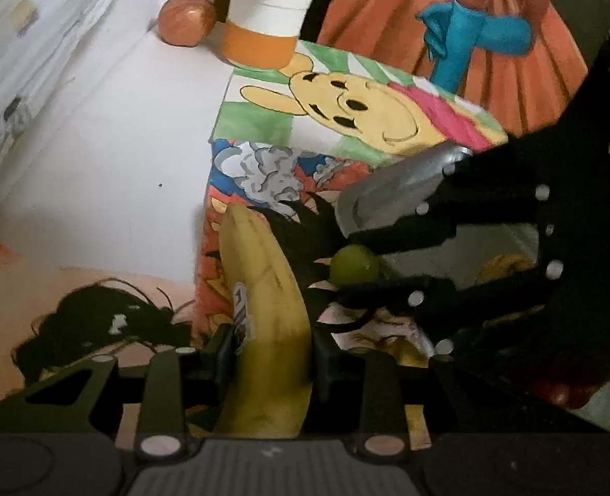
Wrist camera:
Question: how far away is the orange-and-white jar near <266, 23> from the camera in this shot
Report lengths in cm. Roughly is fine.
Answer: Looks like 31 cm.

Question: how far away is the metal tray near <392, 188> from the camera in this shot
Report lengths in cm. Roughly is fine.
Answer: Looks like 27 cm.

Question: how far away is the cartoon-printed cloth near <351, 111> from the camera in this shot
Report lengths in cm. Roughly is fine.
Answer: Looks like 35 cm.

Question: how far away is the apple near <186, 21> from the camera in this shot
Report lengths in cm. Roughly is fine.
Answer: Looks like 32 cm.

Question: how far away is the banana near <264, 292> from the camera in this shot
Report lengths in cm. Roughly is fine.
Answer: Looks like 15 cm.

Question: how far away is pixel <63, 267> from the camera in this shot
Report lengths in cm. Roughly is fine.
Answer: Looks like 16 cm.

